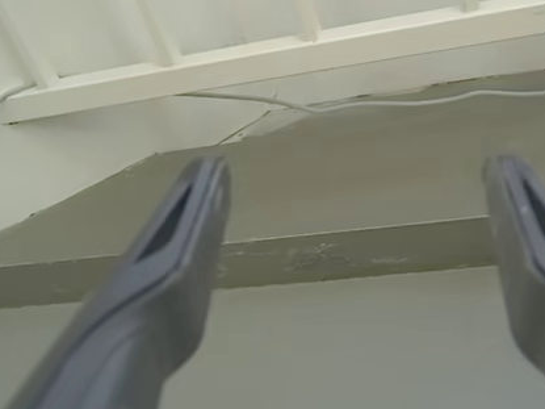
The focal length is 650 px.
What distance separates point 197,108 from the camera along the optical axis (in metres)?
1.037

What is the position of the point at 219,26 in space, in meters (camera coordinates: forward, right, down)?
(0.986, -0.079, -0.275)

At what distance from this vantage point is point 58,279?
902 millimetres

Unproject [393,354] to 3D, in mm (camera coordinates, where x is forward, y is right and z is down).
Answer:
(677, 127, 153)

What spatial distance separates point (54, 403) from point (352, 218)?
0.696 metres

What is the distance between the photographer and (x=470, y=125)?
32.70 inches

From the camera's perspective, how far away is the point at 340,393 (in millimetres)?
664

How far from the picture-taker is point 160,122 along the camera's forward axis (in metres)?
1.040

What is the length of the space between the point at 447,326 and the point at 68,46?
63.3 cm

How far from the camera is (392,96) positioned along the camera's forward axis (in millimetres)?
965

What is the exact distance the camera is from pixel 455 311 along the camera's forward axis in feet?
2.271

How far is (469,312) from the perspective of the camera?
2.248 feet

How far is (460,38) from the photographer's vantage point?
27.24 inches

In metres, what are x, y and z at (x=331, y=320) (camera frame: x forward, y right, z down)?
(0.742, 0.070, 0.129)

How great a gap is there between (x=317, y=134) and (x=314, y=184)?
0.130m
